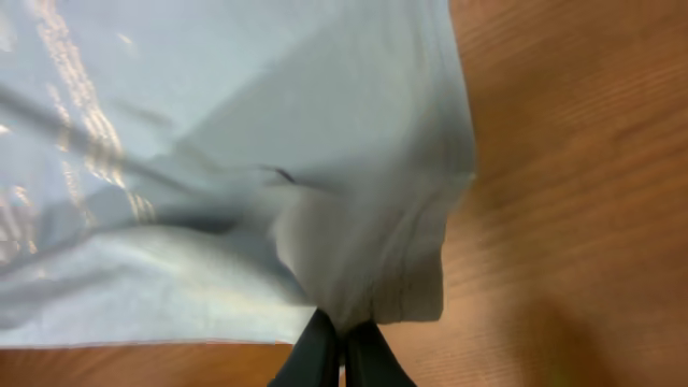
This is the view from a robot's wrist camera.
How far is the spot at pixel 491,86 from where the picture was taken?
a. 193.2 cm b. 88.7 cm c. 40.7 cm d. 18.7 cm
d
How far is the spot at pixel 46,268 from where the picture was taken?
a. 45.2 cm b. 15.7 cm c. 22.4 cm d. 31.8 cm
d
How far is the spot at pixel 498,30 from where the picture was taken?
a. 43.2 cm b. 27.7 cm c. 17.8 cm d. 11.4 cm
c
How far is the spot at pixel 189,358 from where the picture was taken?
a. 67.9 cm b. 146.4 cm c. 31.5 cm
c
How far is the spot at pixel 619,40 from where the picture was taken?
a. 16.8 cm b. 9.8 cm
a
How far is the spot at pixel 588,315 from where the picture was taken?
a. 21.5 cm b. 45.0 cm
a
